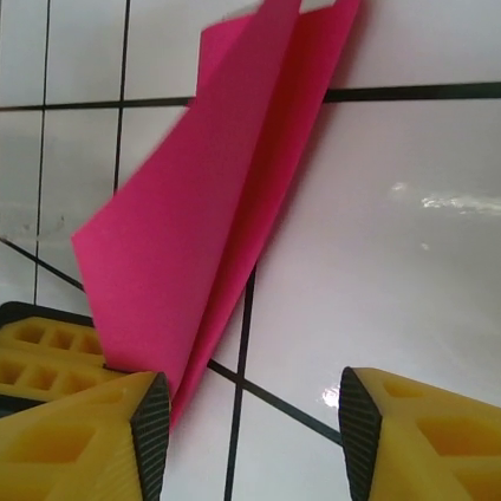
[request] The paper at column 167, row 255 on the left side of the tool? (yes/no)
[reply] yes
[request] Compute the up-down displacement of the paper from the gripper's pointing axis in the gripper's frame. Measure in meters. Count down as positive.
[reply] -0.006
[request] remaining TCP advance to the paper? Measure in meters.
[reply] 0.045
